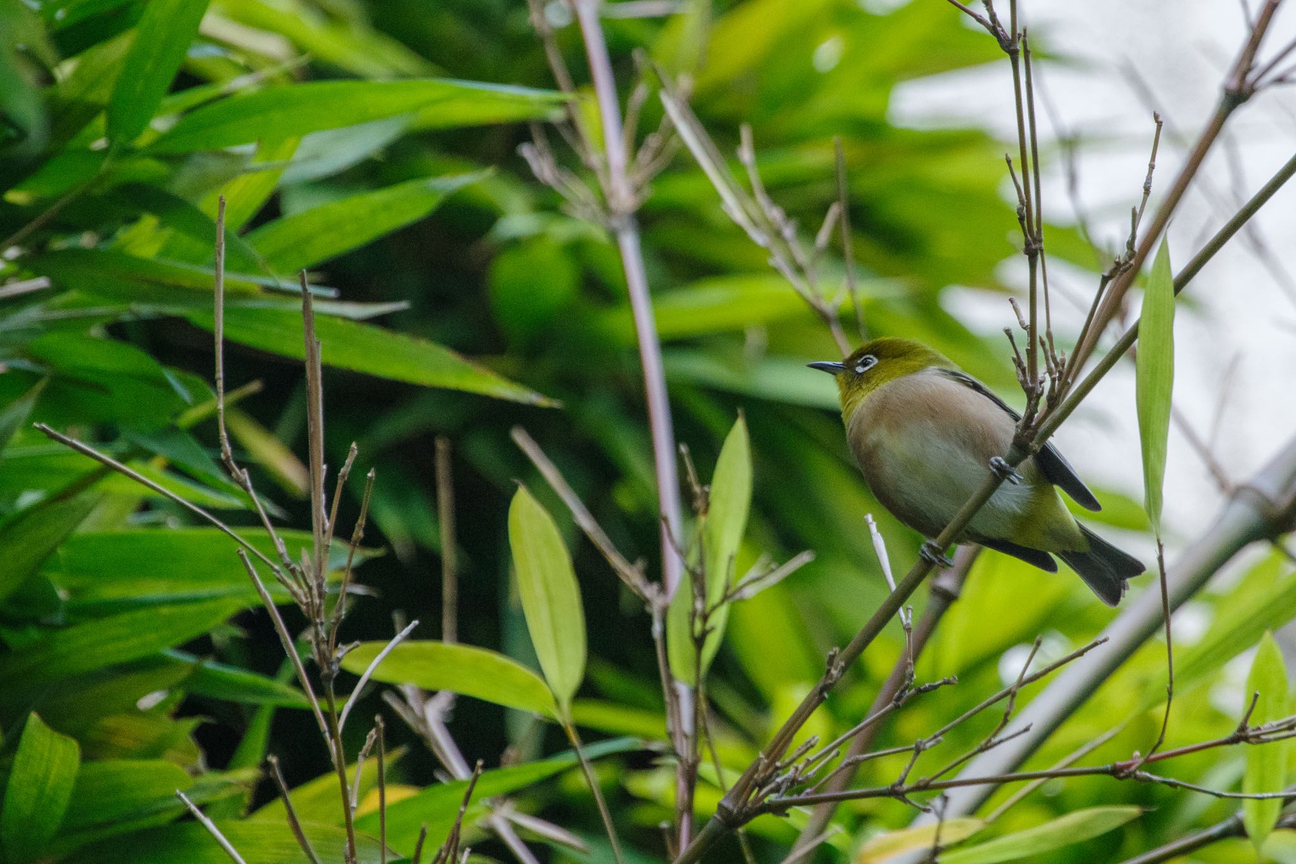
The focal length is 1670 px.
(1) So how far away from us is the green leaf at <348, 109> in this picture? I need it in inches. A rough figure will do.
Solution: The green leaf at <348, 109> lies at roughly 20 inches from the camera.
(2) So how far away from us is the pale vertical stem at <447, 543> in this picture? I need it in inches. A rough figure will do.
Solution: The pale vertical stem at <447, 543> lies at roughly 19 inches from the camera.
(3) So how far away from us is point <12, 326> in this picture? I need it in inches. A rough figure will do.
Solution: Point <12, 326> lies at roughly 19 inches from the camera.
(4) So how far away from us is point <48, 525> in this picture? I need it in inches. A rough figure will do.
Solution: Point <48, 525> lies at roughly 18 inches from the camera.
(5) So how far away from us is point <29, 157> in this picture? I need it in inches. A rough figure will do.
Solution: Point <29, 157> lies at roughly 19 inches from the camera.
